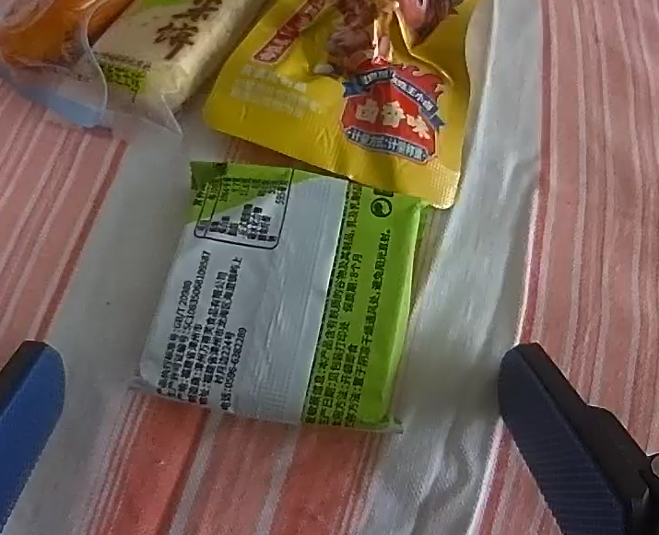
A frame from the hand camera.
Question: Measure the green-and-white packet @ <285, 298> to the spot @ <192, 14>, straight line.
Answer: ~8.1 cm

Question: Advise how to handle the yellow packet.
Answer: Grip it gently by an edge.

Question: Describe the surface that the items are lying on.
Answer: They are lying on a striped cloth in pinkish-red and white.

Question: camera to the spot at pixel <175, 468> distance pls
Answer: ~11.4 cm

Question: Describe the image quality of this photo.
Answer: The photo is slightly soft and grainy, though the larger print is still visible.

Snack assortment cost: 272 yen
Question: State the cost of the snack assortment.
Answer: The snack assortment costs 272 yen.

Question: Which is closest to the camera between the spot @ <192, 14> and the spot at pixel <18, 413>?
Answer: the spot at pixel <18, 413>

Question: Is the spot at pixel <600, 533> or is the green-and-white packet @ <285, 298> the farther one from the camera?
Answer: the green-and-white packet @ <285, 298>

